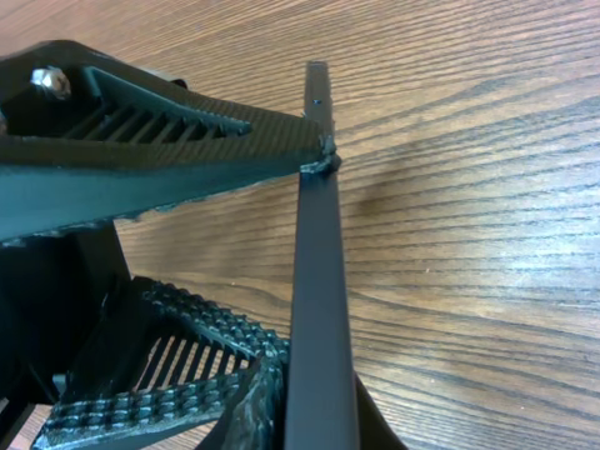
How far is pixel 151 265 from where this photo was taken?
1.109 ft

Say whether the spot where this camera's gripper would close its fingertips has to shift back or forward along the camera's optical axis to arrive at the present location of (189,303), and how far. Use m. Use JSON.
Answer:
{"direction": "forward", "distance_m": 0.051}

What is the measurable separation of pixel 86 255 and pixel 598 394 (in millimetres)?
209

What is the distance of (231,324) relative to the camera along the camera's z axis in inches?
5.46

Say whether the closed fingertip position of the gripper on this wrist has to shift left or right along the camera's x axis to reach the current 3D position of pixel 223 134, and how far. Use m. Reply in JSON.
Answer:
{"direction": "left", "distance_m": 0.019}

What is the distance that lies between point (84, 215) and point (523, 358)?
19.2cm

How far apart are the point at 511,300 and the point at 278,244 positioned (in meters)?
0.144

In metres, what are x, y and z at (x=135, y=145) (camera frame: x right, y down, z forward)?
(-0.031, -0.015, 0.077)

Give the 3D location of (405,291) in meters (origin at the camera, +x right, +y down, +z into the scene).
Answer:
(0.058, 0.037, 0.221)

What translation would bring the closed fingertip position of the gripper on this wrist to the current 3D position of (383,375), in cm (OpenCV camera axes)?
(4.3, 4.7, 12.3)

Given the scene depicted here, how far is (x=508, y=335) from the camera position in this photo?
0.623 ft

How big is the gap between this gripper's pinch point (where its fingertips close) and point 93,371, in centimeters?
7.4

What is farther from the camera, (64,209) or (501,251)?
(501,251)

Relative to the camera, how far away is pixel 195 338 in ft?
0.460

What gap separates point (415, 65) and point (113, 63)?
0.643ft

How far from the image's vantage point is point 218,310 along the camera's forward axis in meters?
0.143

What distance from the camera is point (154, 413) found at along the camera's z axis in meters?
0.117

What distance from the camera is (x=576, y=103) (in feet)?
0.637

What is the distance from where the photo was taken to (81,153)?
0.235 ft

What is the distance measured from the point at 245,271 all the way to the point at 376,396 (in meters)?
0.120

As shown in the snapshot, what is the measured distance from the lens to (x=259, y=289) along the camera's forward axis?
27.5cm

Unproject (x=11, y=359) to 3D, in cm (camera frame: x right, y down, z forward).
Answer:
(-7.7, 3.6, 11.0)

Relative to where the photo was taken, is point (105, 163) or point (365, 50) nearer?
point (105, 163)

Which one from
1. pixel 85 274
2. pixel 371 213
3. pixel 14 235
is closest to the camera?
pixel 14 235

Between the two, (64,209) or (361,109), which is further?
(361,109)

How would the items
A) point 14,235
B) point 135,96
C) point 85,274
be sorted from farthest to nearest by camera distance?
1. point 85,274
2. point 135,96
3. point 14,235

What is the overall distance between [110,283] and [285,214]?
14.3cm
